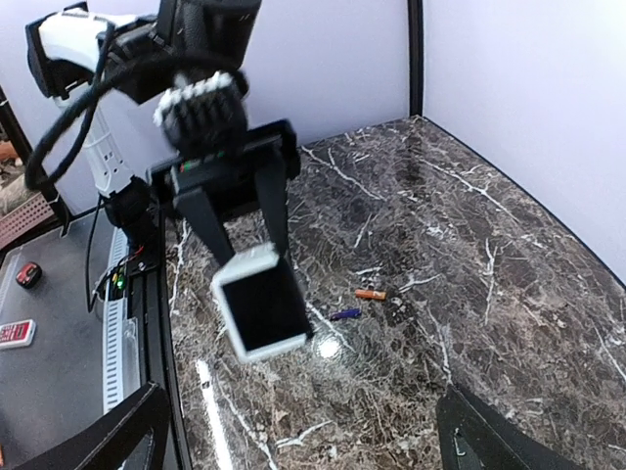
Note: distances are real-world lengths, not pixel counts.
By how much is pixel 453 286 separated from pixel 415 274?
0.202 feet

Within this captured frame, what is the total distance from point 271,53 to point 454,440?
77.2 cm

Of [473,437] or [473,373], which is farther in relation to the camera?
[473,373]

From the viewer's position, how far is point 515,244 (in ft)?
1.615

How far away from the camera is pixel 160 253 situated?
1.950 ft

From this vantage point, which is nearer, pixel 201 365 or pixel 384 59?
pixel 201 365

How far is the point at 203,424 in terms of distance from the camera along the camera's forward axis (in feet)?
1.195

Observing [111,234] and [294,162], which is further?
[111,234]

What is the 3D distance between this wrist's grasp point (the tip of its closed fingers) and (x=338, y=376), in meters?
0.327

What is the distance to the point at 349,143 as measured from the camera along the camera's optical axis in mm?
786

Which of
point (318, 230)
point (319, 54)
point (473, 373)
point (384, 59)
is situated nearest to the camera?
point (473, 373)

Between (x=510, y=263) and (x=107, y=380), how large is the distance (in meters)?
0.655

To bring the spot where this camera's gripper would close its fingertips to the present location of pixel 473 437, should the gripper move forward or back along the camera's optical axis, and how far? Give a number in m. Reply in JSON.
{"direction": "back", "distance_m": 0.023}

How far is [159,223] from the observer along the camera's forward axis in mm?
655

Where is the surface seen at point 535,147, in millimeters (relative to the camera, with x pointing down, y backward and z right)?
(-176, -544, 464)

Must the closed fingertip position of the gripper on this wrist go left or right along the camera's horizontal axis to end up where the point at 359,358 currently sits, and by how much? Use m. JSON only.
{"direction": "right", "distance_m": 0.071}

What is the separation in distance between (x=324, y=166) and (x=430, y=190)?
237mm

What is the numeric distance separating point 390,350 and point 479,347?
122 millimetres

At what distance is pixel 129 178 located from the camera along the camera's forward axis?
0.522m

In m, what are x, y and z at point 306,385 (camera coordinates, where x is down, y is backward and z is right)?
(0.186, -0.391, 0.004)

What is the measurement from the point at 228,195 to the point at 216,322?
306 millimetres

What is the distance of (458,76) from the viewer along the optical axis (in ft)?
2.255

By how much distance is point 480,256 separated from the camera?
0.490m

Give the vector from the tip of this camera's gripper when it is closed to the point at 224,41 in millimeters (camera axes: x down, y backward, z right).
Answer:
(-177, -94, -51)

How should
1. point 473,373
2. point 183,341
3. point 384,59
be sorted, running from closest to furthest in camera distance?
point 473,373 → point 183,341 → point 384,59

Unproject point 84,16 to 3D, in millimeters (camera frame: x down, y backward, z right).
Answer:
(-248, -267, -248)

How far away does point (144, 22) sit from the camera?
241mm
